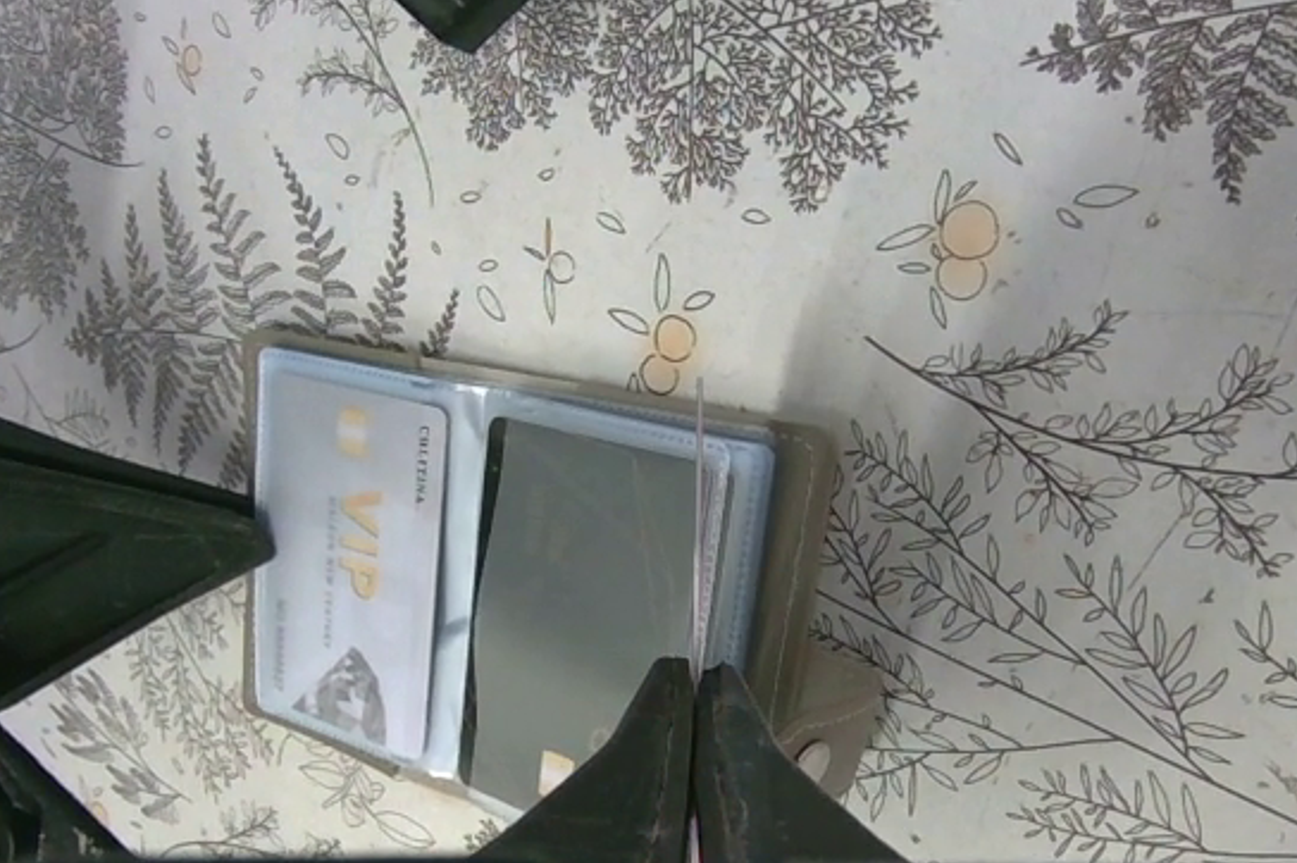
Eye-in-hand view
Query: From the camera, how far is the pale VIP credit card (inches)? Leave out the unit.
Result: 9.2
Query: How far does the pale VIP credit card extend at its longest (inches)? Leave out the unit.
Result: 3.4
